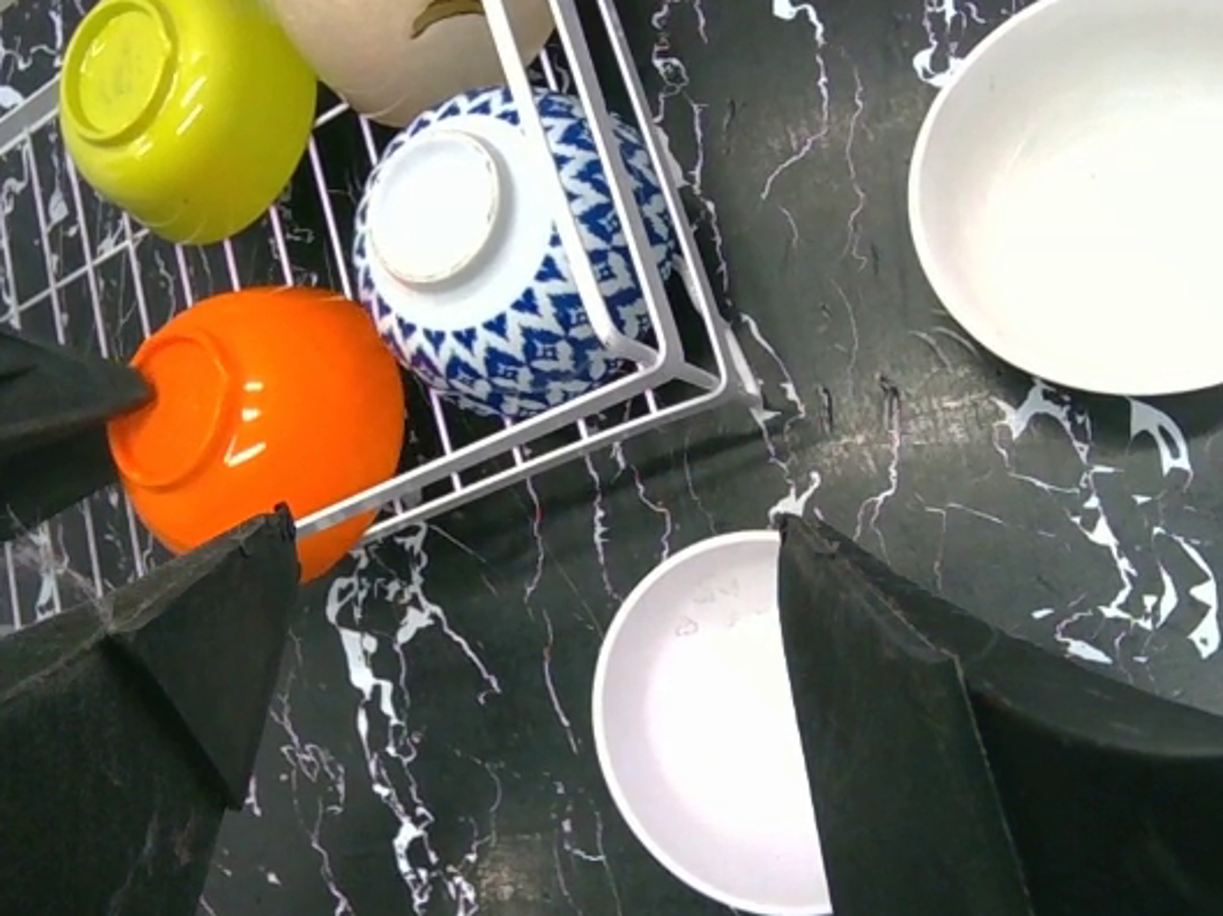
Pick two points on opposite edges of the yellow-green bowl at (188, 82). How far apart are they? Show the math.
Physical size: about 10.0 cm
Edge pixels: (82, 25), (291, 170)
Size in the image = sqrt((291 - 82)^2 + (170 - 25)^2) = 254 px
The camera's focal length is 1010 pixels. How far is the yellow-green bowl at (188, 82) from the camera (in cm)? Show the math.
Distance = focal length * physical size / size in the image = 1010 * 10.0 / 254 = 39.8 cm
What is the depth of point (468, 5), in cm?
33.2
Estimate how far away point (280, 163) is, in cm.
39.7
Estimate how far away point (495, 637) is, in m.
0.396
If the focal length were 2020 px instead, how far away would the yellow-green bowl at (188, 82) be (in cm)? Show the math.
Distance = focal length * physical size / size in the image = 2020 * 10.0 / 254 = 79.5 cm
